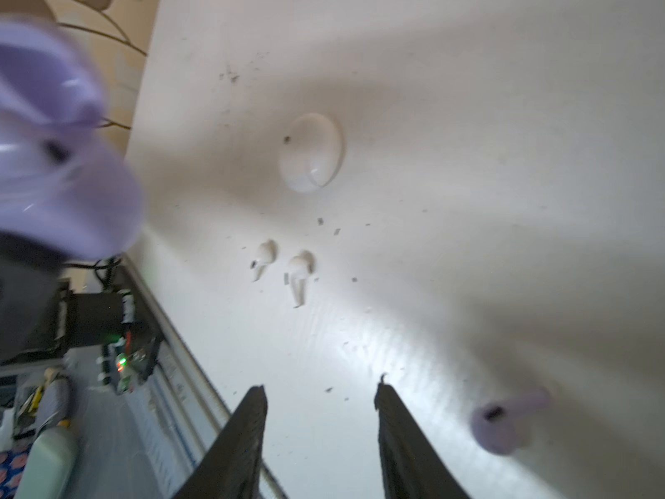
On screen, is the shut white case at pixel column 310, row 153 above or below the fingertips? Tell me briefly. In the picture, the shut white case at pixel column 310, row 153 is above the fingertips.
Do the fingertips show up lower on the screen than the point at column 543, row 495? No.
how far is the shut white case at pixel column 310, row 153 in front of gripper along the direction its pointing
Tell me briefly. 12 cm or so.
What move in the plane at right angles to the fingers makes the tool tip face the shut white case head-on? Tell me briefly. About 0 cm to the left and 5 cm up.
